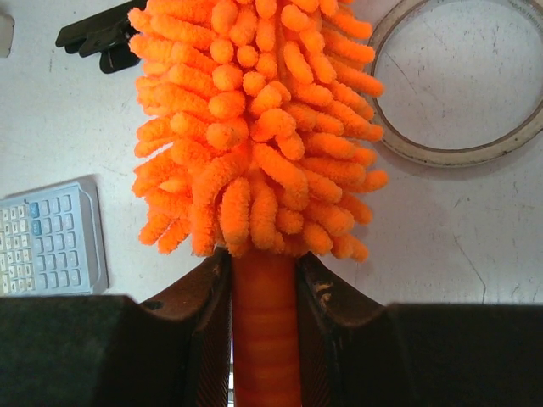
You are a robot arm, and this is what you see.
- Q: distance between the surface at <202, 346> and the surface at <187, 70>?
1) 0.083 m
2) 0.050 m
3) 0.031 m
- 1
- Q: distance between the surface at <221, 66> and the surface at <306, 162>?
1) 0.063 m
2) 0.018 m
3) 0.042 m
4) 0.028 m
- 3
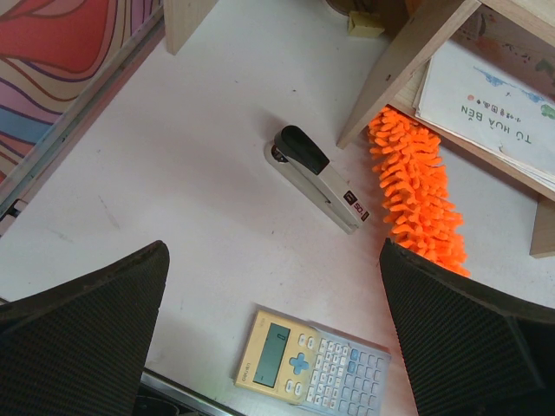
- Q: distance between the surface at <61, 238> and the surface at <13, 221>?
1) 0.053 m
2) 0.115 m
3) 0.024 m
- 1
- Q: distance between the surface at <432, 146> and the surface at <478, 307>?
1) 0.170 m
2) 0.342 m
- 2
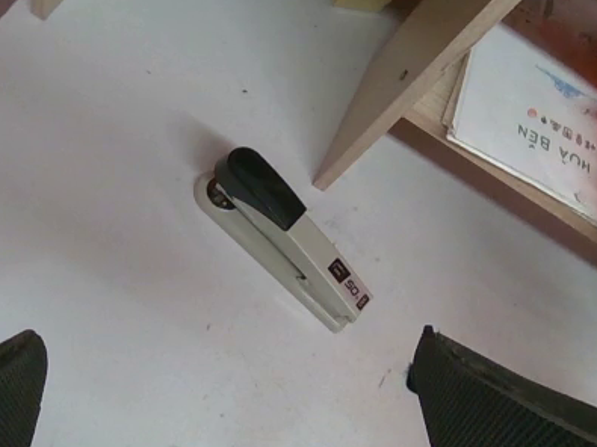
- Q: distance between the surface at <238, 317> and the surface at <117, 396>?
1) 0.348 m
2) 0.187 m
3) 0.100 m
- 3
- Q: distance between the surface at <144, 33> and the surface at <120, 225>?
1) 0.066 m
2) 0.270 m
3) 0.106 m
4) 0.169 m
- 4
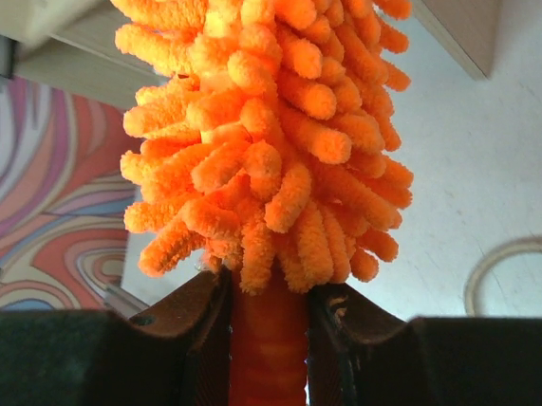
- Q: distance between the surface at <335, 67> and the surface at <261, 101>?
1) 0.024 m
2) 0.014 m
3) 0.008 m
4) 0.042 m
- 1
- Q: distance between the surface at <430, 241> and the surface at <519, 360>?
1) 0.625 m
2) 1.242 m
3) 0.315 m
4) 2.469 m
- 3
